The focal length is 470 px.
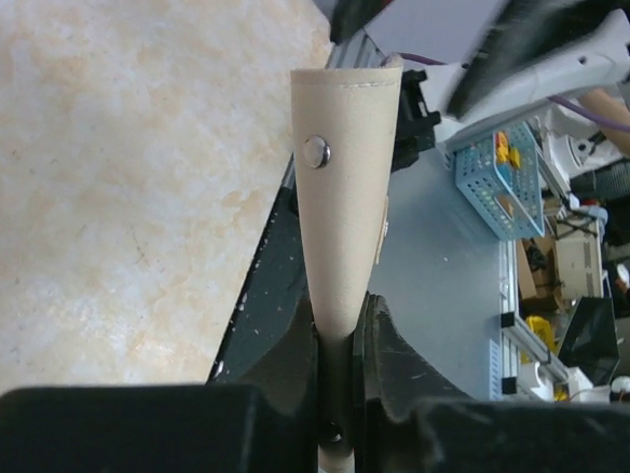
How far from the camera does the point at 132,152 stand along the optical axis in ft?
1.269

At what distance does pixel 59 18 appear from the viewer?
37.6 centimetres

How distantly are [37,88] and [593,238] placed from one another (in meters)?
3.159

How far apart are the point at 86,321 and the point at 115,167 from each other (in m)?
0.121

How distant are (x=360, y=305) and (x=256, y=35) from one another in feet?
1.684

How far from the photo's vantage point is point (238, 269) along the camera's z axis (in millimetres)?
431

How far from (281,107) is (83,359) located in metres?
0.346

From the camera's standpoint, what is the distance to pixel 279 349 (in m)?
0.100

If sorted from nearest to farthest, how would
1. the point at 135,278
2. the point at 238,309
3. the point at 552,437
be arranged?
the point at 552,437 < the point at 135,278 < the point at 238,309

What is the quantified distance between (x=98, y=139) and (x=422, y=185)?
19.96 inches

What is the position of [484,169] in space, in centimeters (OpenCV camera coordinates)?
(29.7, -11.7, 79.7)

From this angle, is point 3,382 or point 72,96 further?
point 72,96

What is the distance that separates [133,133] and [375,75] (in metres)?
0.345

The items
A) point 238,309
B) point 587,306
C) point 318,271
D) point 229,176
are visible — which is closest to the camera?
point 318,271

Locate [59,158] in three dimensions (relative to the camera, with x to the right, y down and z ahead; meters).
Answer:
(-0.181, -0.055, 0.343)

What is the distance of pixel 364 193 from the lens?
100 mm

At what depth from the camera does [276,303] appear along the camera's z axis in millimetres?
448

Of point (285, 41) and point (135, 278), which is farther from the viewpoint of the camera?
point (285, 41)

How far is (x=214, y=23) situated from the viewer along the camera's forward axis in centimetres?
50.6

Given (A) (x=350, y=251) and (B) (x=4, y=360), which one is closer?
(A) (x=350, y=251)

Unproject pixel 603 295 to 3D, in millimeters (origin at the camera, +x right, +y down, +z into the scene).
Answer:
(1821, 371, 2802)

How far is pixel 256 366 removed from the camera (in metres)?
0.091

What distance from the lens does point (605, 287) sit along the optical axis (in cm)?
295.0
